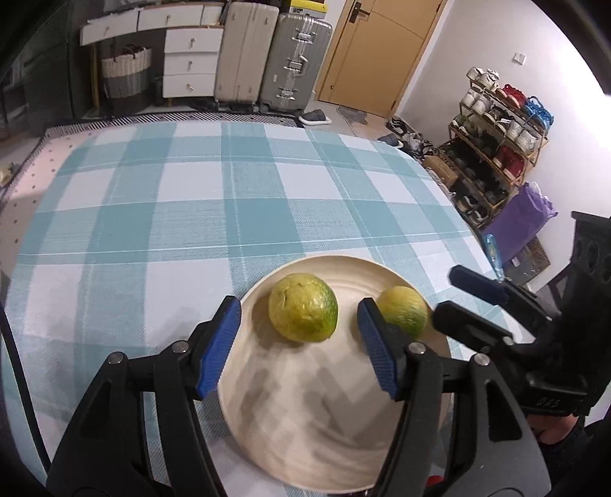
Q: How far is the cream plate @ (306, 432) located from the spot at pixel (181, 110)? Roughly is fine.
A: 80 in
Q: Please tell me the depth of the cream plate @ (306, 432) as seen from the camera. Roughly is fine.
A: 6 in
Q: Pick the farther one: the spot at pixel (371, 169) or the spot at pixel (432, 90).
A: the spot at pixel (432, 90)
